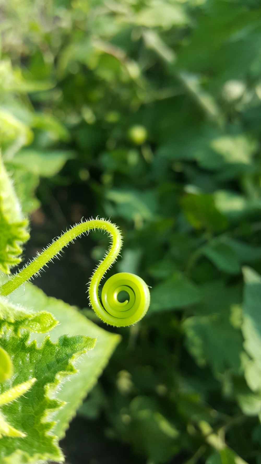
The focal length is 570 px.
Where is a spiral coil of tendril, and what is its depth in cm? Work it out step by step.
Pixel: (125, 307)
Opposite edges: (101, 318), (144, 281)
Span in pixels = sqrt((144 - 101)**2 + (318 - 281)**2) = 57 px
Real span ~ 1.0 cm
Distance from the camera = focal length * real span / span in pixels = 570 * 1.0 / 57 = 10.0 cm
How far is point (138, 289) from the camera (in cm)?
10.1
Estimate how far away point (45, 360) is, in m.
0.106
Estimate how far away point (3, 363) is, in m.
0.090
